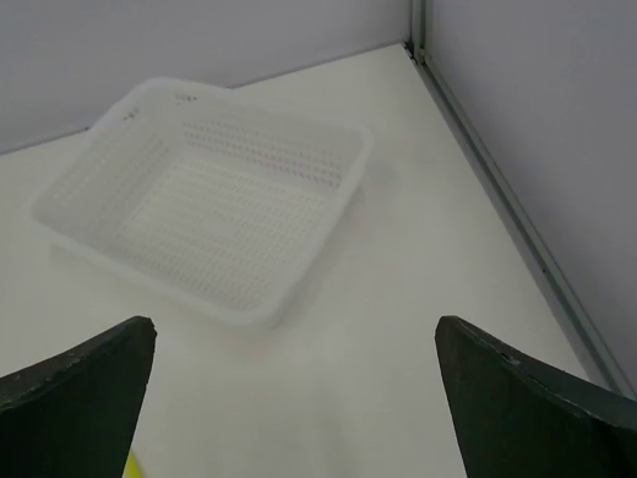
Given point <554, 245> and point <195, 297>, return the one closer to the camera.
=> Point <195, 297>
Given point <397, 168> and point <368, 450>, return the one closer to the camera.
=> Point <368, 450>
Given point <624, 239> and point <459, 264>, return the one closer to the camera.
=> Point <624, 239>
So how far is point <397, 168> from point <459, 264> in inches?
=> 6.3 in
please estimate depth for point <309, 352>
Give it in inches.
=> 19.4 in
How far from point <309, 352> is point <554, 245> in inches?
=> 11.3 in
